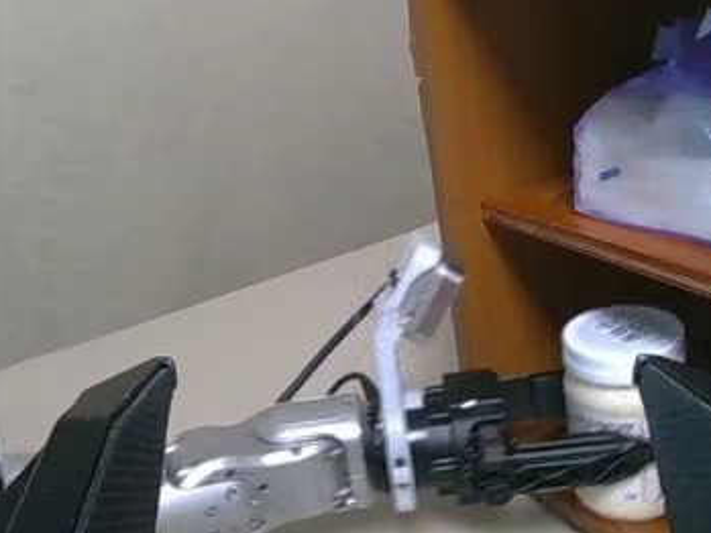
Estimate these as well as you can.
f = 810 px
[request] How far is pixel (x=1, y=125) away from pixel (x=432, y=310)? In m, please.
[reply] Close to 0.621 m.
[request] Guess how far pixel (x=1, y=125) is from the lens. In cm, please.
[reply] Close to 80.9 cm.
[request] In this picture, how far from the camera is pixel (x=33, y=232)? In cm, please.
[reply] I'd say 84.6 cm.
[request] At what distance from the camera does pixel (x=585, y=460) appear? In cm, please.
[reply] Around 34.6 cm.
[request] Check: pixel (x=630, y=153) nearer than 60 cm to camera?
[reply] yes
